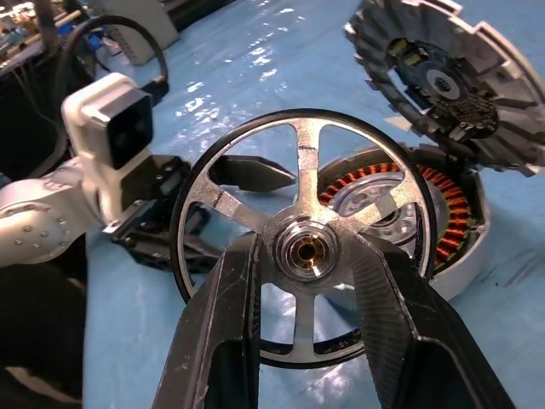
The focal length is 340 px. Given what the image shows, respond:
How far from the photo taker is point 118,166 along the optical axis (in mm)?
207

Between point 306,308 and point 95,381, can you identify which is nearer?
point 306,308

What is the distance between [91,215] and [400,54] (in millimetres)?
242

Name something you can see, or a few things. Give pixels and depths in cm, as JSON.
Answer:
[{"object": "rotor", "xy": [300, 249], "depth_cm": 9.8}]

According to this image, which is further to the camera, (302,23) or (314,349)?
(302,23)

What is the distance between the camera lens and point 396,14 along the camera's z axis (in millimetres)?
114

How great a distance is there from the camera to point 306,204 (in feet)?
0.324

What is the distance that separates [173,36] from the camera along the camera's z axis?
68.1 centimetres

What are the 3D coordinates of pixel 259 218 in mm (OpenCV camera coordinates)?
(-3, 3, 100)

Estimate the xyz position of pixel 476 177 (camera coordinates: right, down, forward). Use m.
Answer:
(0.094, -0.014, 0.153)

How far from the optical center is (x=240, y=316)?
0.064m

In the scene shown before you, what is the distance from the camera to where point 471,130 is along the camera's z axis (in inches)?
5.29

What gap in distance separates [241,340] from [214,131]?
1.115 ft

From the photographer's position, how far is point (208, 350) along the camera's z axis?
0.193 ft

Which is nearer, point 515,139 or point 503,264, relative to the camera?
point 515,139

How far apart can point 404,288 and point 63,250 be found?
0.925 ft

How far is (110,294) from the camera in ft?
0.859

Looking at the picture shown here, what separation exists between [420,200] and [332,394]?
99 millimetres
